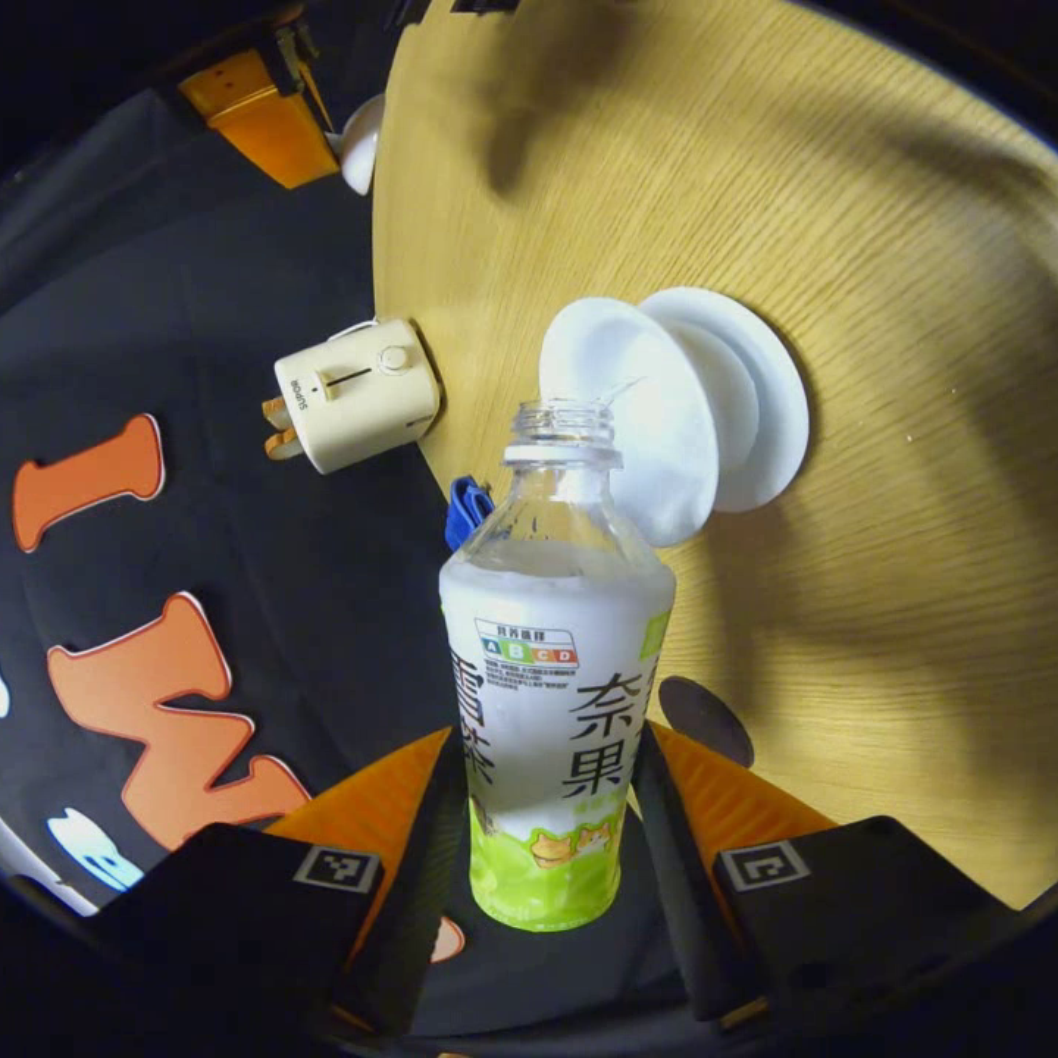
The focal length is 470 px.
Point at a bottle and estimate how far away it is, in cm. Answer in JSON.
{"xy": [553, 578], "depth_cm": 9.8}
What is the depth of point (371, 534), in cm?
62.5
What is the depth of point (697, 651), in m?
0.28
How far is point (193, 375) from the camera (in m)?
0.57
